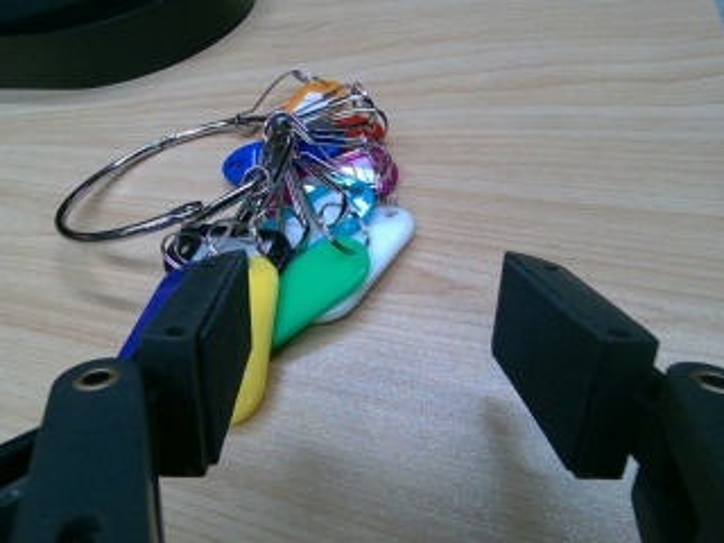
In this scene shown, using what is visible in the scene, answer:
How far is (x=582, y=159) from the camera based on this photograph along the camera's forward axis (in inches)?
6.56

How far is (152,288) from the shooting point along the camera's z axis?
0.505ft

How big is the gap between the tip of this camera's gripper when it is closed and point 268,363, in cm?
3.4

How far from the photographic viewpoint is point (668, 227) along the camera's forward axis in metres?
0.145

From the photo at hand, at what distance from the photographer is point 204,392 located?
0.069m

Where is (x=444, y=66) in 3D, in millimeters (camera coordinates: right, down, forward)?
(35, -89, 214)

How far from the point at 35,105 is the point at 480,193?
23.5 centimetres

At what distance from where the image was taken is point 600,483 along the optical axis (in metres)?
0.105

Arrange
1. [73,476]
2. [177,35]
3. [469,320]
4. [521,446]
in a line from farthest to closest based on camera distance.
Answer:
[177,35], [469,320], [521,446], [73,476]

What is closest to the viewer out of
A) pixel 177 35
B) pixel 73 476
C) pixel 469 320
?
pixel 73 476

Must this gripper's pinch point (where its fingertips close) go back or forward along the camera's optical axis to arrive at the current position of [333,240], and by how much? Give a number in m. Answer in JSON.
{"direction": "forward", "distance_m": 0.026}

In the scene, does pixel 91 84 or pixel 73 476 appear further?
pixel 91 84

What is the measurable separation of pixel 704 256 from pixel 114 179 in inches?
8.04

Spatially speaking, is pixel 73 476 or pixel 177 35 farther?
pixel 177 35

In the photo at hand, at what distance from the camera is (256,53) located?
0.248 metres

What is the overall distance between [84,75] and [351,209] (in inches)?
7.40

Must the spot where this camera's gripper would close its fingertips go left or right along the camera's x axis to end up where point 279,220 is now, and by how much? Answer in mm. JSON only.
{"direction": "left", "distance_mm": 28}

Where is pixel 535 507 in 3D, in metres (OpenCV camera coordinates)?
(0.036, 0.049, 0.104)

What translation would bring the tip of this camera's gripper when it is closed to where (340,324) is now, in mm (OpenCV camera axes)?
(-8, 8, 25)

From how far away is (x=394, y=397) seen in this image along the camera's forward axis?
122 millimetres

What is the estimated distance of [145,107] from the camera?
0.750 feet

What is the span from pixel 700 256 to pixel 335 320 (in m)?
0.100

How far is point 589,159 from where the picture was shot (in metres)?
0.166

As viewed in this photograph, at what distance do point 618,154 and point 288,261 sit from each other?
0.373 ft

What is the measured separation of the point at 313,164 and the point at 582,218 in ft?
0.280

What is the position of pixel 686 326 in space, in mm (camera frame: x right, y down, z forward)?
(80, 14, 125)

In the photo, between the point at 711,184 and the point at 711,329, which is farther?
the point at 711,184
